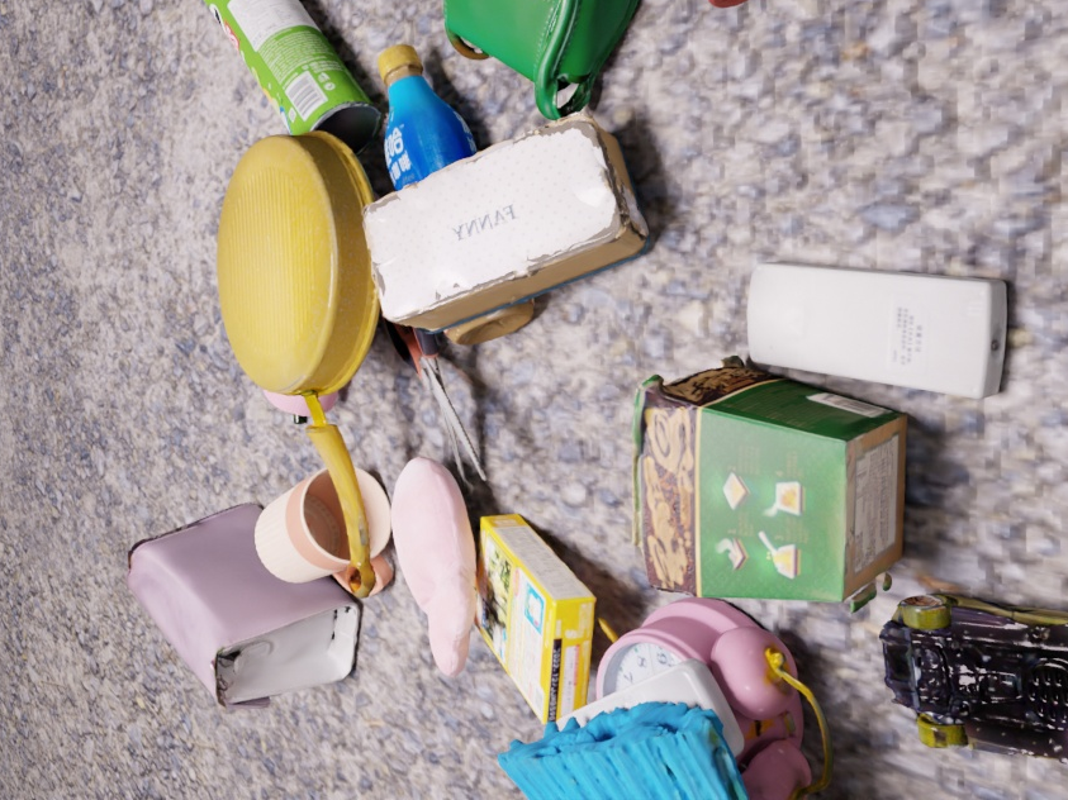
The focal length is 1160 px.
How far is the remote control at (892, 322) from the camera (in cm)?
58.6
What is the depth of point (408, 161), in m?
0.780
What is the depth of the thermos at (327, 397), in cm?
94.6
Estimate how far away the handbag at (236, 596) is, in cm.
106.3
